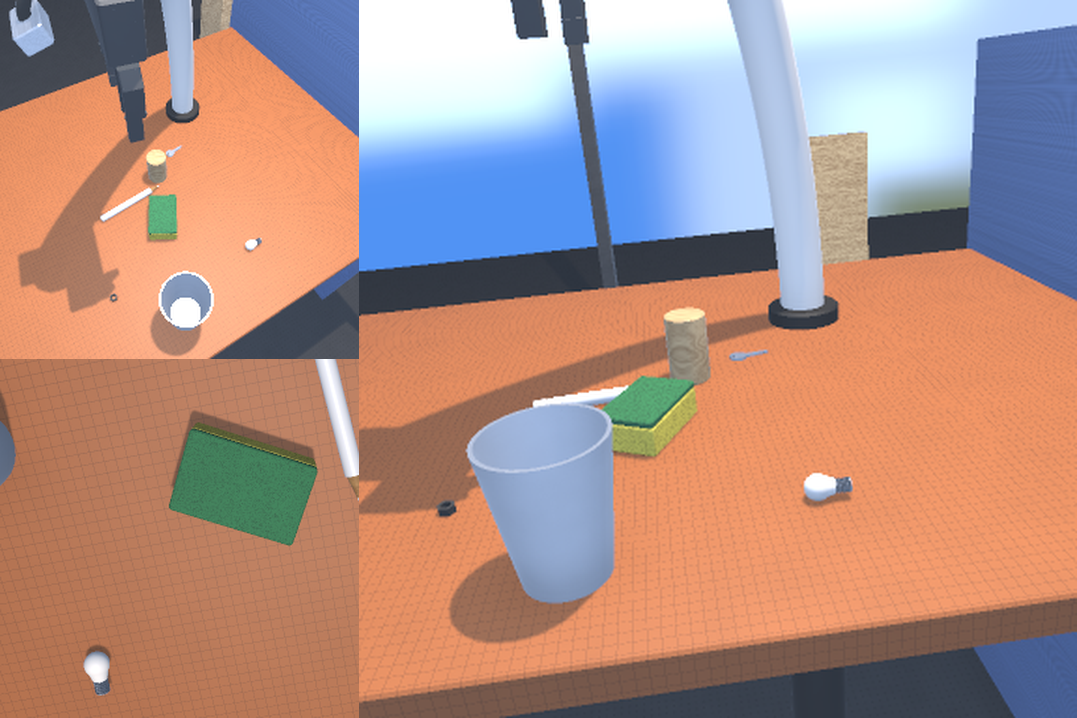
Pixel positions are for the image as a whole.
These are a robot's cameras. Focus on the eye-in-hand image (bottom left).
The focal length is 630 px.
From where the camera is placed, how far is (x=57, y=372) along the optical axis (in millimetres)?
454

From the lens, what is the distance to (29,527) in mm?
495

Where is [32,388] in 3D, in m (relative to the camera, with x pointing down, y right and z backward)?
(-0.105, -0.101, -0.460)

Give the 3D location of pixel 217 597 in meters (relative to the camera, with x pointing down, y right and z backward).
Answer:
(0.045, 0.029, -0.492)

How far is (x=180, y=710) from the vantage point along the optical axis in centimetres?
53.0

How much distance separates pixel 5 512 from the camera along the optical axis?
1.620ft

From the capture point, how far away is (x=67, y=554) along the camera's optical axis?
49.8 centimetres

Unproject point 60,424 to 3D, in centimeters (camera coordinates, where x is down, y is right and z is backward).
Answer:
(-8.1, -8.4, -46.6)

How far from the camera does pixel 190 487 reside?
432 mm

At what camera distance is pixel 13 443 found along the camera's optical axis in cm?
47.5

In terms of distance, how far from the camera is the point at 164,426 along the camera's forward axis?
455 millimetres

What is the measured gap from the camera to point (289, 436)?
1.454 feet
